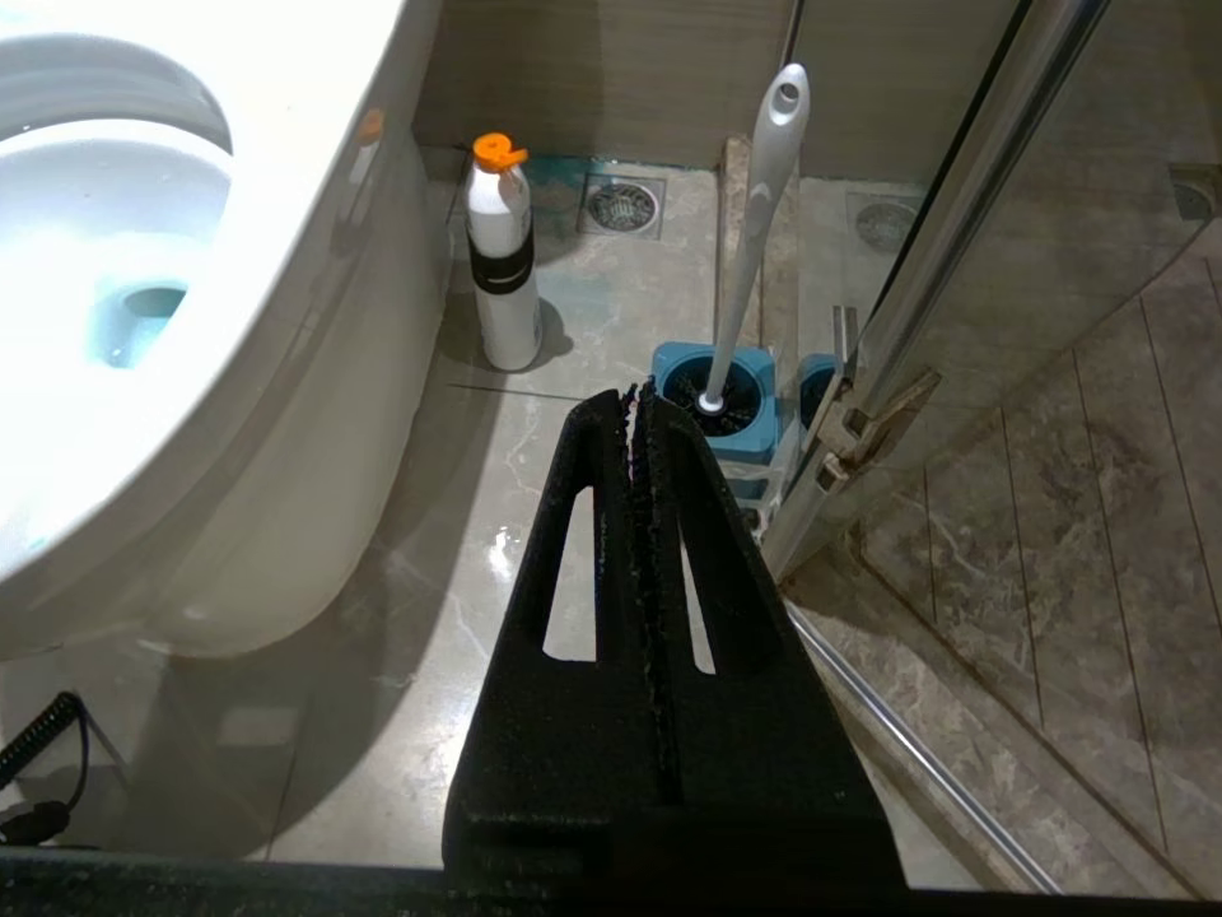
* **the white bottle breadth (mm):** 58
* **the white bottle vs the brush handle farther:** white bottle
